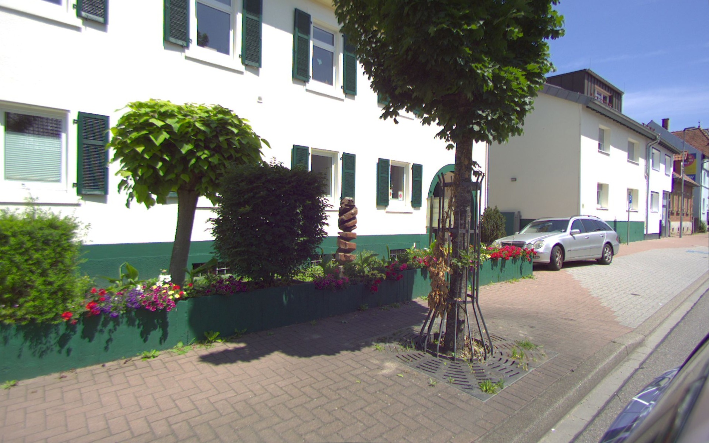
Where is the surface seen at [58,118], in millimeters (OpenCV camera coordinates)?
(-5624, -1844, 7085)

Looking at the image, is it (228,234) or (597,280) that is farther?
(597,280)

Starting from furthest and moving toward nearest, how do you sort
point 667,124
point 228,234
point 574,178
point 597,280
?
point 667,124 → point 574,178 → point 597,280 → point 228,234

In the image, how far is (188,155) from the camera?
5187 millimetres

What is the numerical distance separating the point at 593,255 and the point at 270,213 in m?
10.5

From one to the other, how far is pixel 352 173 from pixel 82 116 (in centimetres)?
686

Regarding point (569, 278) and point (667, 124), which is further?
point (667, 124)

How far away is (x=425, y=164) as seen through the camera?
45.3ft

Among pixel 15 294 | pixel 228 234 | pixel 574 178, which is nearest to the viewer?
pixel 228 234

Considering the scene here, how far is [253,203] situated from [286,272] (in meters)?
4.66

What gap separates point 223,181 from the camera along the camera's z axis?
4.08 metres

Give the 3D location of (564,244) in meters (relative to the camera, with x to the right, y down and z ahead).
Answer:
(5.86, 0.73, 10.01)

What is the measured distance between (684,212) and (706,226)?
10.9m

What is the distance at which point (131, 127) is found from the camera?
16.5 ft

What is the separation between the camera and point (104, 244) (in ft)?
24.2

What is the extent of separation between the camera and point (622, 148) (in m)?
19.8

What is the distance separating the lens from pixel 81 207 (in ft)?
23.5

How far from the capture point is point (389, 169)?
12448 mm

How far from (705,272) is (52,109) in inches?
636

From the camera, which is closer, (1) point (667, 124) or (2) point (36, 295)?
(2) point (36, 295)

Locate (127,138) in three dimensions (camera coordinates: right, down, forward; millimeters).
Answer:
(-2954, -1003, 4878)

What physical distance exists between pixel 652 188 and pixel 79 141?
29.4 metres

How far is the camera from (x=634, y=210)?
69.6 ft
